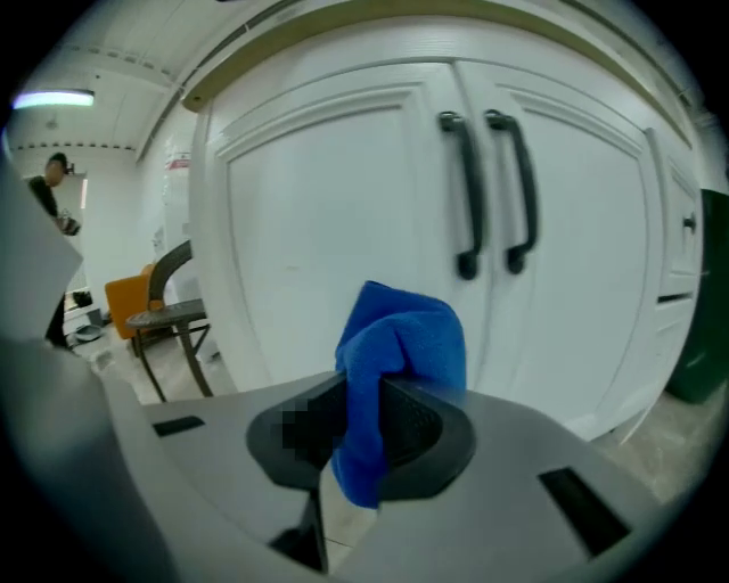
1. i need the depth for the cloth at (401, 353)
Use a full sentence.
Measured from the camera, the cloth at (401, 353) is 9.6 centimeters away.
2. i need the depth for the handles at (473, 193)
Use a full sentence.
Measured from the camera, the handles at (473, 193) is 9.5 centimeters away.
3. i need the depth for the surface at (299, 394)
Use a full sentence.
Measured from the camera, the surface at (299, 394) is 6.8 centimeters away.
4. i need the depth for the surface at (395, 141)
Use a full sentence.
Measured from the camera, the surface at (395, 141) is 10.2 centimeters away.
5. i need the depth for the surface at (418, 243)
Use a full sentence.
Measured from the camera, the surface at (418, 243) is 11.8 centimeters away.
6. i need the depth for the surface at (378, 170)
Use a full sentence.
Measured from the camera, the surface at (378, 170) is 11.1 centimeters away.
